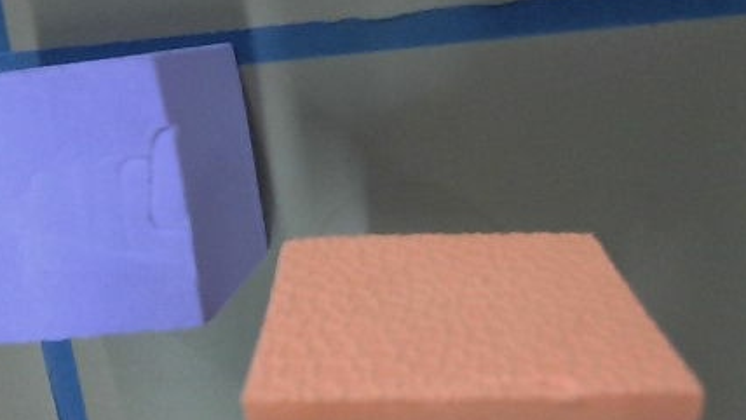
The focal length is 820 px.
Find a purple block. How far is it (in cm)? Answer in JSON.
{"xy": [93, 187], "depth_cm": 17.7}
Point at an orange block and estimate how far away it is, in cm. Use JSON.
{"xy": [473, 413], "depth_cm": 10.7}
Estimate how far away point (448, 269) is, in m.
0.139
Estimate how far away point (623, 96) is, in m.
0.219
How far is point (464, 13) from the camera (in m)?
0.218
